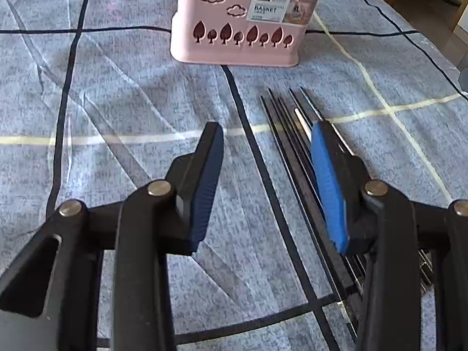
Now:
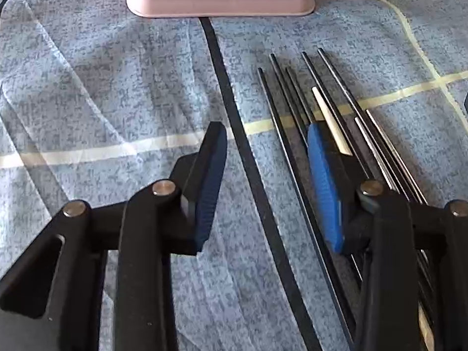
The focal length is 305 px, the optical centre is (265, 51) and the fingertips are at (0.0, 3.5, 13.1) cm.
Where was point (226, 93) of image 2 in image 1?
[240, 109]
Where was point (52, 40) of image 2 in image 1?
[121, 70]
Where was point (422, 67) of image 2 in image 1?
[375, 101]
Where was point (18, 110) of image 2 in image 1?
[100, 109]
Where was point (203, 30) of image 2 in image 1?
[224, 73]
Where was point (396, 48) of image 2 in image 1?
[355, 88]
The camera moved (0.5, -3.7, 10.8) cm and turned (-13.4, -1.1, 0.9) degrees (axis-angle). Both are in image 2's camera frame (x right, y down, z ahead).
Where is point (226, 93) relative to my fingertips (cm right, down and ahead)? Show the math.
In image 1: (240, 109)
Lens distortion: small
Corrected for the turn = (240, 109) rotated by (13.4, 1.1, -0.9) degrees = (247, 37)
Parallax in y = 37 − 93 = -56 px
Pixels from centre = 37 − 51 = -14 px
Depth = (focal length × move down − pixels from centre × move ahead) ÷ parallax = (305 × (-3.7) − (-14) × 10.8) ÷ (-56) = (-1128.5 − (-151.2)) ÷ (-56) = -977.3 ÷ (-56) = 17.5 cm
Right of the camera = (x − centre x) × depth ÷ focal length = (226 − 265) × 17.5 ÷ 305 = -2.2 cm
Down from the camera = (y − centre y) × depth ÷ focal length = (93 − 51) × 17.5 ÷ 305 = 2.4 cm
Offset = (right, down, depth) − fingertips = (-2.2, 2.4, 17.5) − (0.0, 3.5, 13.1) = (-2.2, -1.1, 4.4) cm
Between the fingers? no
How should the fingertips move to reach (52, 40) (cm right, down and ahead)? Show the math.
In image 1: (121, 70)
Lens distortion: too large to triangulate
Depth by eye ≈ 16.5 cm
Right of the camera ≈ -14.0 cm
Down from the camera ≈ -0.8 cm
Offset = (right, down, depth) − fingertips = (-14.0, -0.8, 16.5) − (0.0, 3.5, 13.1) = (-14.0, -4.3, 3.4) cm
Between the fingers? no
